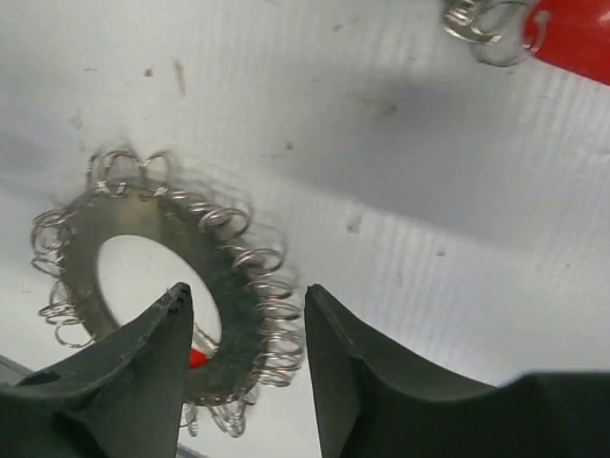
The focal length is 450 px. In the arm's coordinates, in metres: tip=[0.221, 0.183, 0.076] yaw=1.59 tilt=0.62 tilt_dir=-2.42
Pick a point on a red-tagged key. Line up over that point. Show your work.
Red-tagged key: at (573, 28)
Where the gripper would land: (307, 227)
Error right in the picture ≈ 0.080 m
Error up in the picture ≈ 0.079 m
Picture right, in the arm's axes = (cos(yaw), sin(yaw)) = (cos(1.59), sin(1.59)) = (-0.019, 1.000)
Picture up, in the arm's axes = (-sin(yaw), cos(yaw)) = (-1.000, -0.019)
Move = error right × picture right + error up × picture up = 0.080 × (-0.019, 1.000) + 0.079 × (-1.000, -0.019) = (-0.081, 0.078) m
New position = tip + move = (0.221, 0.183) + (-0.081, 0.078) = (0.140, 0.261) m
Length of the move = √((-0.081)² + 0.078²) = 0.112 m
Lined up to begin with (within 0.02 m)? 0.112 ≥ 0.02, so no
